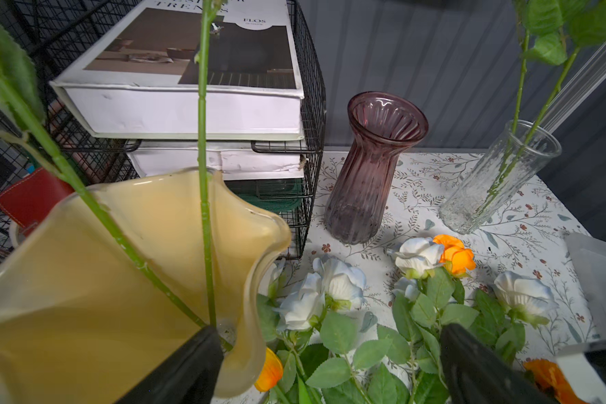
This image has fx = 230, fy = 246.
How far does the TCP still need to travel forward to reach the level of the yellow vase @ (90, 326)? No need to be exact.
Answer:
3cm.
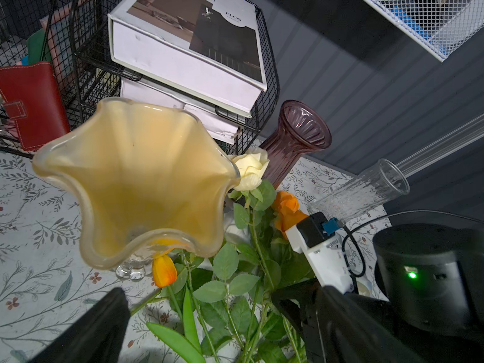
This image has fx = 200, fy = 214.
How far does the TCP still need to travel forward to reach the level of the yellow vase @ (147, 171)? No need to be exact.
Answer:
15cm.
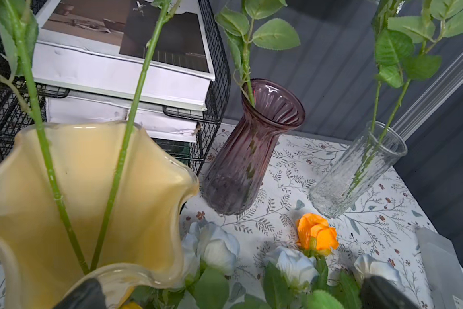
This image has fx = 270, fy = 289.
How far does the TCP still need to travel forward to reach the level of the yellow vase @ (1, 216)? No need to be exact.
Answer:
7cm.
